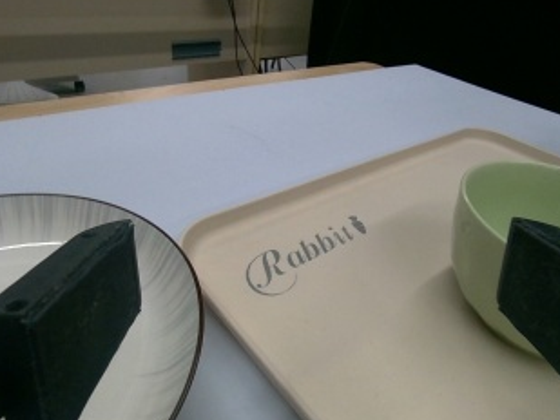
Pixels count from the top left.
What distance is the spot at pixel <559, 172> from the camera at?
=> ~0.230 metres
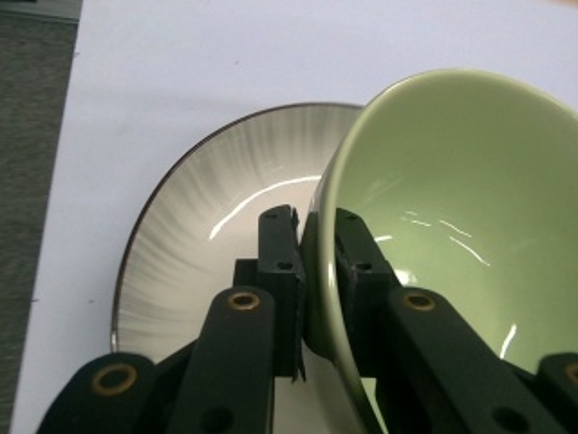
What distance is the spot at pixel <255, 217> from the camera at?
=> ~0.162 metres
